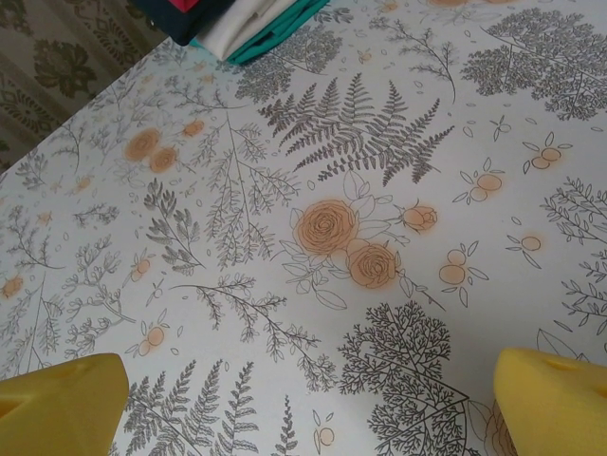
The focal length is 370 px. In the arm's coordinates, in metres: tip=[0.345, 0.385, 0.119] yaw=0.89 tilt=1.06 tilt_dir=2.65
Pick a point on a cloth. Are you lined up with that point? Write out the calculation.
Cloth: pixel (182, 26)
Spot straight below the gripper: (377, 416)
Gap right in the picture ≈ -0.116 m
Gap up in the picture ≈ 0.288 m
Picture right, in the arm's axes = (cos(yaw), sin(yaw)) = (cos(0.89), sin(0.89)) = (0.629, 0.777)
Picture up, in the arm's axes = (-sin(yaw), cos(yaw)) = (-0.777, 0.629)
Move = gap right × picture right + gap up × picture up = -0.116 × (0.629, 0.777) + 0.288 × (-0.777, 0.629) = (-0.297, 0.091) m
Goal = tip + move = (0.345, 0.385) + (-0.297, 0.091) = (0.048, 0.476) m
Distance to move = √((-0.297)² + 0.091²) = 0.311 m
Lined up (within 0.02 m)? 0.311 ≥ 0.02, so no
